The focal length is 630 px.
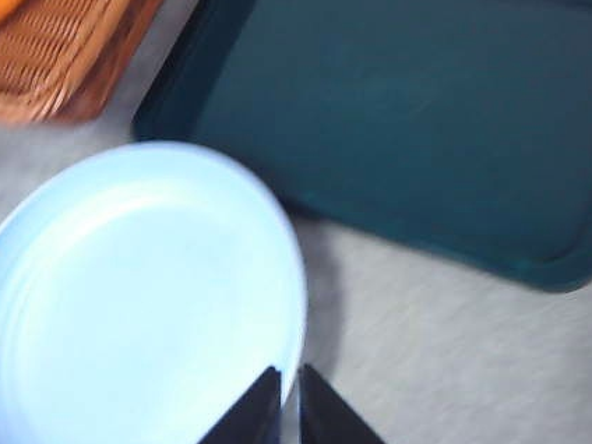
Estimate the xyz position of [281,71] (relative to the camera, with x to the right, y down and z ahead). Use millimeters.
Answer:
(-9, -88, 369)

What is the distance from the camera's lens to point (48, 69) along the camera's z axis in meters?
0.413

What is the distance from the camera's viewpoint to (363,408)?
0.280 metres

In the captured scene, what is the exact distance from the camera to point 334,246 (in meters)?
0.316

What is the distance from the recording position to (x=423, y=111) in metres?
0.329

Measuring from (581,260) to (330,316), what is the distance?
4.48 inches

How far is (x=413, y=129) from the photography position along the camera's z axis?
0.326 m

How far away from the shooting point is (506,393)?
0.870 feet

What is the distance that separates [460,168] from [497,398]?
0.361 feet

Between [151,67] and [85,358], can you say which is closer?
[85,358]

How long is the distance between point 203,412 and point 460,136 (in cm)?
18.5

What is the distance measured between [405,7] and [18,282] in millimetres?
274

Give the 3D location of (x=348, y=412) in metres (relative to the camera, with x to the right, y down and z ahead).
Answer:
(0.008, 0.030, 0.098)

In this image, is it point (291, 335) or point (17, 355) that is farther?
point (17, 355)

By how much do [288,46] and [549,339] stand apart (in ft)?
0.716

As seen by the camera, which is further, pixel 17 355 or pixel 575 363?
pixel 17 355

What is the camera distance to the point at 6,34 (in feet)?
1.454

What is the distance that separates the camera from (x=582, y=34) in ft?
1.048

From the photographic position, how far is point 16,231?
36.1 cm

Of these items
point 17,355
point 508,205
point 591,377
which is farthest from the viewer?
point 17,355

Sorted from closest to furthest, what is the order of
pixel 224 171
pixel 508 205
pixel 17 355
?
pixel 508 205 → pixel 224 171 → pixel 17 355

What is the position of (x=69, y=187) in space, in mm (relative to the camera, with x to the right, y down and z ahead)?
(-128, -19, 355)

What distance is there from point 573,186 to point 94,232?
25.7 centimetres
